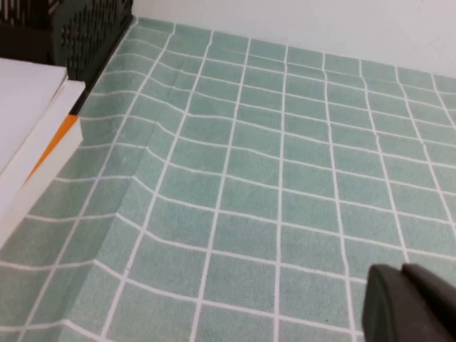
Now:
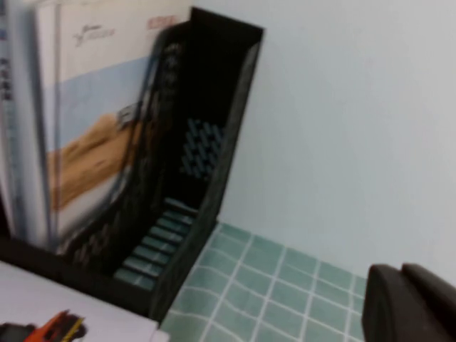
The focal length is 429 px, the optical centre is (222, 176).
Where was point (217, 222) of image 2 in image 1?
[133, 17]
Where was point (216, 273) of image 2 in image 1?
[138, 57]
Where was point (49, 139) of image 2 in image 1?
out of view
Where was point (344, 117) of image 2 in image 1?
out of view
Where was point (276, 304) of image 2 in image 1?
[210, 79]
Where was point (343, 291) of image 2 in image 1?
[278, 63]
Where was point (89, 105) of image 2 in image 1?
out of view
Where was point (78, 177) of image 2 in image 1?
out of view
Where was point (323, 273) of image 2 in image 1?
[256, 52]
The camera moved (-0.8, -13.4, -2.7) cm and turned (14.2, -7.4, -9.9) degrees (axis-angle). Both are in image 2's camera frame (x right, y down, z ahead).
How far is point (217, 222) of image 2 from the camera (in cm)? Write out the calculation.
Same point in image 1: (133, 17)
Lens distortion: small
With the camera's turn undone = (133, 17) rotated by (-14.2, 7.4, 9.9) degrees = (211, 124)
Shift in y = 124 − 222 = -98 px
Pixels from centre = 124 − 176 = -52 px
Depth = (focal length × move down − pixels from centre × move ahead) ÷ shift = (429 × (-13.4) − (-52) × (-2.7)) ÷ (-98) = (-5748.6 − 140.4) ÷ (-98) = -5889 ÷ (-98) = 60.1 cm
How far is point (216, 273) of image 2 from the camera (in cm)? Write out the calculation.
Same point in image 1: (138, 57)
Lens distortion: small
With the camera's turn undone = (138, 57) rotated by (-14.2, 7.4, 9.9) degrees = (208, 160)
Shift in y = 160 − 273 = -113 px
Pixels from centre = 160 − 176 = -16 px
Depth = (focal length × move down − pixels from centre × move ahead) ÷ shift = (429 × (-13.4) − (-16) × (-2.7)) ÷ (-113) = (-5748.6 − 43.2) ÷ (-113) = -5791.8 ÷ (-113) = 51.3 cm
